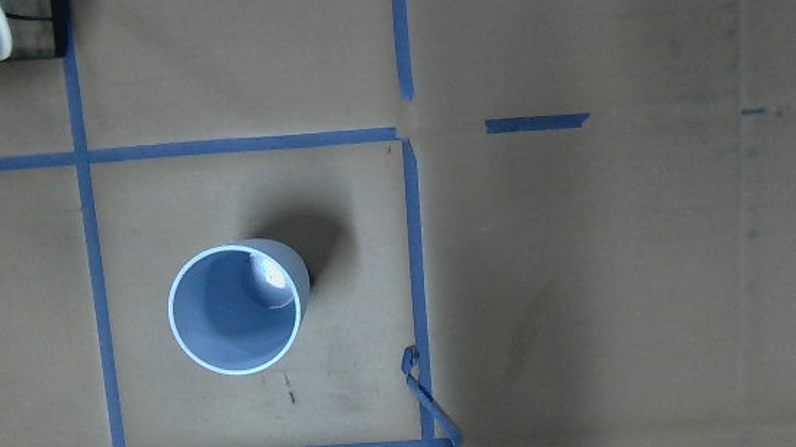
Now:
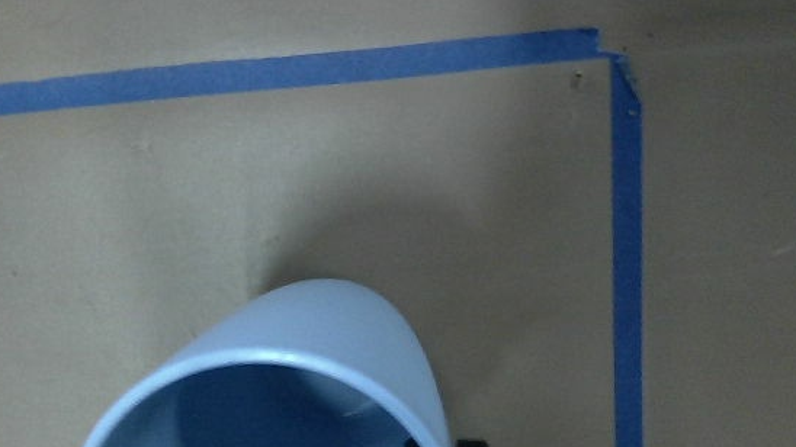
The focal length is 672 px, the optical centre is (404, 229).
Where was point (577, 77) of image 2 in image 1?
[388, 148]
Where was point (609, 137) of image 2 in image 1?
[403, 174]
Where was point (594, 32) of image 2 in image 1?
[395, 129]
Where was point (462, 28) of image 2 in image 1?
[337, 126]
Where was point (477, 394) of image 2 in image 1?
[346, 295]
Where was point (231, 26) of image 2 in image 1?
[237, 123]
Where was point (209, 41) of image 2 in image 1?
[227, 129]
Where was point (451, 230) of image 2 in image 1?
[333, 215]
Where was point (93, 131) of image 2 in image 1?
[174, 167]
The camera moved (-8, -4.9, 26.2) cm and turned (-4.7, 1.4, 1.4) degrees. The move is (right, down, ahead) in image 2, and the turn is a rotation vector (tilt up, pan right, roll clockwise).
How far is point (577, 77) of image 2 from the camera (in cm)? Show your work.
Match in image 1: (388, 148)
Lens distortion: small
With the camera's turn undone = (388, 148) rotated by (4.7, -1.4, -1.4) degrees = (369, 92)
Shift in x = 369 - 577 = -208 px
Pixels from centre = 369 - 404 = -35 px
Depth = (focal length · move right - pixels from centre · move ahead) / shift = (672 · (-8) - (-35) · 26.2) / (-208) = (-5376 - (-917)) / (-208) = -4459 / (-208) = 21.4 cm
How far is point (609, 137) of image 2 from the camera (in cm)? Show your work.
Match in image 1: (403, 174)
Lens distortion: small
With the camera's turn undone = (403, 174) rotated by (4.7, -1.4, -1.4) degrees = (384, 118)
Shift in x = 384 - 609 = -225 px
Pixels from centre = 384 - 404 = -20 px
Depth = (focal length · move right - pixels from centre · move ahead) / shift = (672 · (-8) - (-20) · 26.2) / (-225) = (-5376 - (-524)) / (-225) = -4852 / (-225) = 21.6 cm
